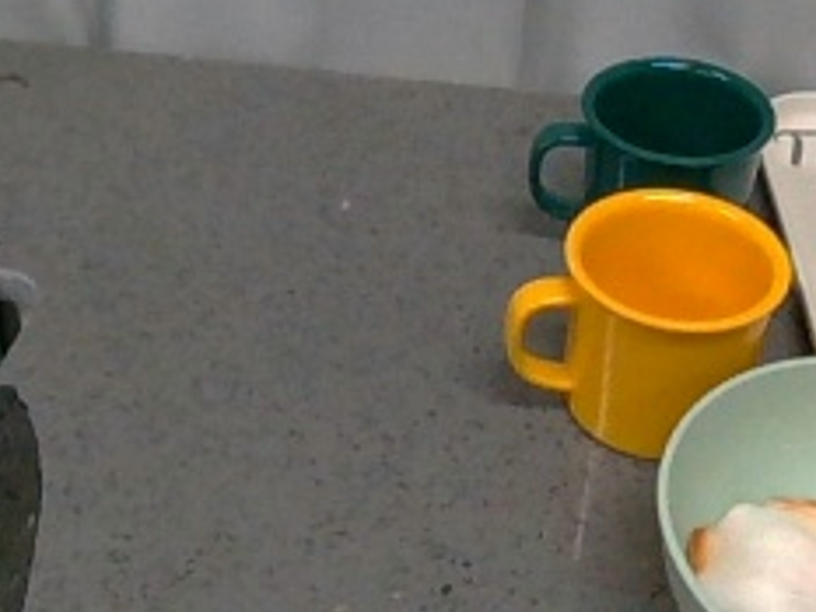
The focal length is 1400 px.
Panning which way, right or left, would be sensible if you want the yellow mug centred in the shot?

right

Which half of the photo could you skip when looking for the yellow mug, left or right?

left

